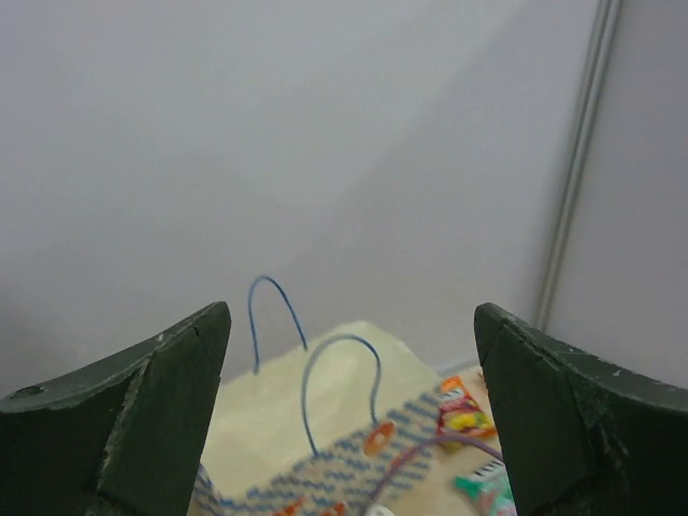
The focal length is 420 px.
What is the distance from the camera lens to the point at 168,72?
49.6cm

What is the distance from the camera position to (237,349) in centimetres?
69.1

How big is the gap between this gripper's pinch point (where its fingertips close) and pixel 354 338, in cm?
42.1

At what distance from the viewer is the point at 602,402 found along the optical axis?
7.4cm

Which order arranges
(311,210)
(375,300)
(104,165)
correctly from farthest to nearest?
(375,300) > (311,210) > (104,165)

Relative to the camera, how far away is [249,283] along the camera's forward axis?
2.149 ft

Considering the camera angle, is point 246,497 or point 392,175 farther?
point 392,175

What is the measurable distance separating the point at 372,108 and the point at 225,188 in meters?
0.251

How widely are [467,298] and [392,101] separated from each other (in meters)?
0.457

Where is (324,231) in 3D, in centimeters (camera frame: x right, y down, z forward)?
(-4.1, -4.3, 67.9)

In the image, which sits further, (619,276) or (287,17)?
(619,276)

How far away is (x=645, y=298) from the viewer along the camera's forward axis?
0.814 m

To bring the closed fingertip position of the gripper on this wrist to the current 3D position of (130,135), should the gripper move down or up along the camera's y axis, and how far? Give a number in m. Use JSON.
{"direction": "up", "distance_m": 0.167}

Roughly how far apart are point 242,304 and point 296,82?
34.1 cm

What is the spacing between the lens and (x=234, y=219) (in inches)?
23.83

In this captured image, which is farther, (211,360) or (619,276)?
(619,276)

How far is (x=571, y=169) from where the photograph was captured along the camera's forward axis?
2.910 ft

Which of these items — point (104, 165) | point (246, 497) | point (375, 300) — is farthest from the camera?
point (375, 300)

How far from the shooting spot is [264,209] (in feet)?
2.033

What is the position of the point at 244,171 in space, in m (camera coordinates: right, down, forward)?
(-0.146, -0.121, 0.584)

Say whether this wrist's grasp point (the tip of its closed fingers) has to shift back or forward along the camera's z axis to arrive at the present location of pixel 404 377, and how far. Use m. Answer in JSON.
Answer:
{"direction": "forward", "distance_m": 0.360}

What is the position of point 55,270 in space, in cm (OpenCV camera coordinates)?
(-37.1, 1.5, 52.3)

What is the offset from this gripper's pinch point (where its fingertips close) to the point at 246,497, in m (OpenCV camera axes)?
(-0.099, 0.209, 0.248)

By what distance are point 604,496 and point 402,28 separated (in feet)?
2.153

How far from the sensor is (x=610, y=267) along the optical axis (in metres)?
0.869

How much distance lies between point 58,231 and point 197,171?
18.1 cm

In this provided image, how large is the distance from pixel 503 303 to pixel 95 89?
86.8 cm
